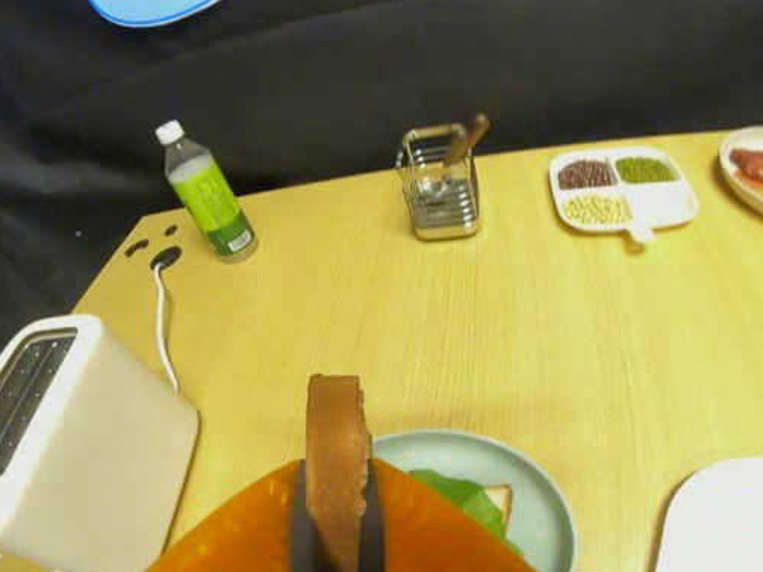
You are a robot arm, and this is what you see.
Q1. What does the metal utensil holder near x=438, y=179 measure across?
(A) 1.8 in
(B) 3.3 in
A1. (B) 3.3 in

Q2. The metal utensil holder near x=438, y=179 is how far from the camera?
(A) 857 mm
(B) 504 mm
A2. (B) 504 mm

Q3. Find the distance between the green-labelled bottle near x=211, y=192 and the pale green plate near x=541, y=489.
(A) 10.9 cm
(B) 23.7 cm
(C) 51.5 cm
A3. (C) 51.5 cm

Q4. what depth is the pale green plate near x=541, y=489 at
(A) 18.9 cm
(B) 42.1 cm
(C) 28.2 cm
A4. (C) 28.2 cm

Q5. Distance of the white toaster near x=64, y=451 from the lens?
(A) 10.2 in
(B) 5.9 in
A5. (A) 10.2 in

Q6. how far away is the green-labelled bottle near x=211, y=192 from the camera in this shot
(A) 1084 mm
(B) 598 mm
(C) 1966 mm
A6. (B) 598 mm

